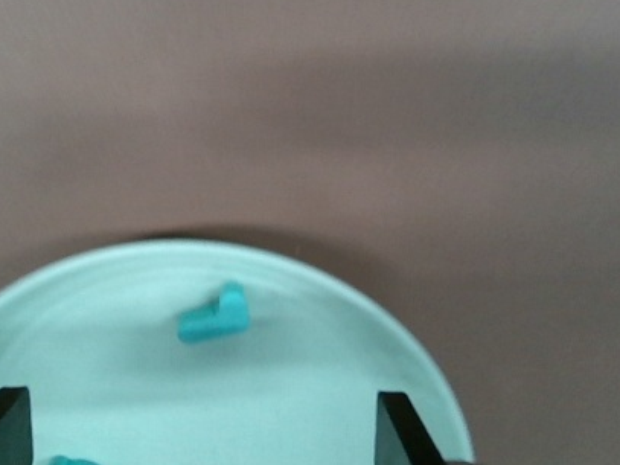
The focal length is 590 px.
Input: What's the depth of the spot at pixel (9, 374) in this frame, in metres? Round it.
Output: Roughly 0.21 m from the viewpoint.
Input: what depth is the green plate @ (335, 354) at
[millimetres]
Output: 216 mm or so.
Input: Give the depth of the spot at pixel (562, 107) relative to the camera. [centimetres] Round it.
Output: Maybe 20 cm.
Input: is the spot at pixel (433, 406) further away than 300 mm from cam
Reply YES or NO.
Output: NO
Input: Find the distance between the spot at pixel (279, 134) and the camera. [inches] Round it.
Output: 8 in or so.
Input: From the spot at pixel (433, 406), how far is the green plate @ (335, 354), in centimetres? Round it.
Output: I get 4 cm.
